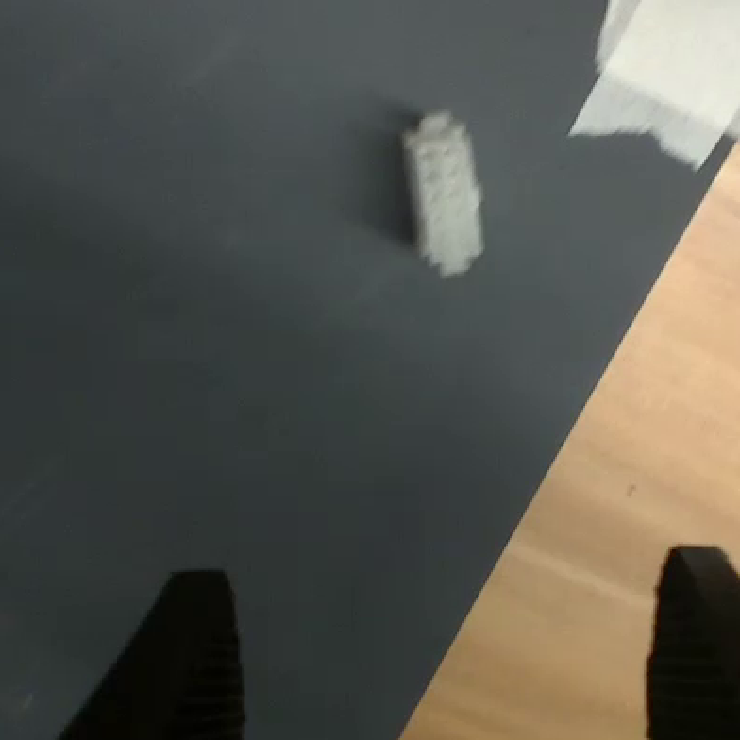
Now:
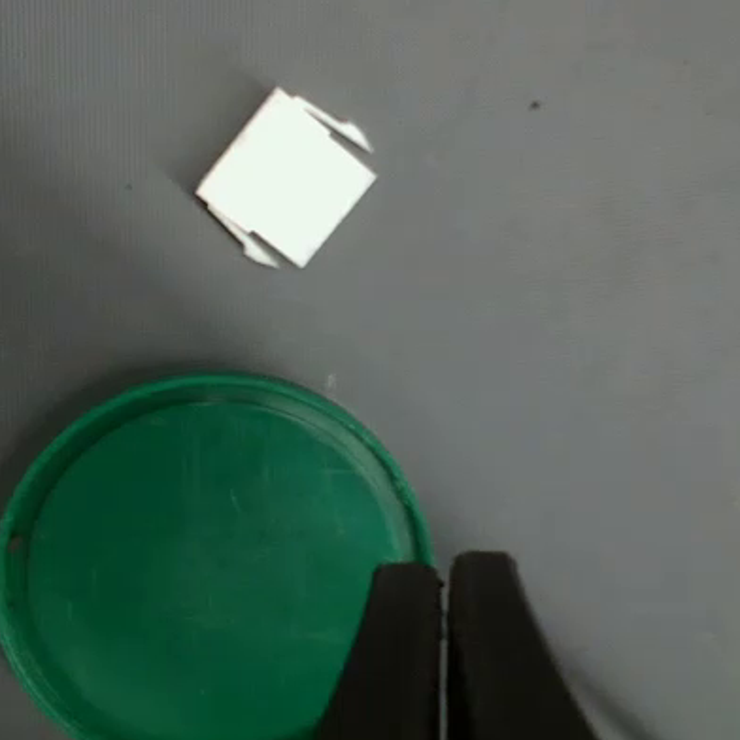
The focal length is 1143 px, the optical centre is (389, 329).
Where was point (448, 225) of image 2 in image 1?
out of view
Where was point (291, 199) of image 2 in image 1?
out of view
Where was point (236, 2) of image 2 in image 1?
out of view
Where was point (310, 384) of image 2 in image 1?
out of view
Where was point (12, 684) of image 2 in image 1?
out of view
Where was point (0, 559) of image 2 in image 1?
out of view
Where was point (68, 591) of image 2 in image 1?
out of view
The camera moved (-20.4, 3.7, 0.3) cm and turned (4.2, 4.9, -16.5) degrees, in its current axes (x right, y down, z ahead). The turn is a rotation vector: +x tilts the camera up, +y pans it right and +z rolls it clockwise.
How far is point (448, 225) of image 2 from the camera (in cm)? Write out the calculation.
Same point in image 1: out of view, so can't triangulate
Estimated depth: about 22.7 cm
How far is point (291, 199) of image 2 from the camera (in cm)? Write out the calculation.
Same point in image 1: out of view, so can't triangulate
Estimated depth: about 22.2 cm
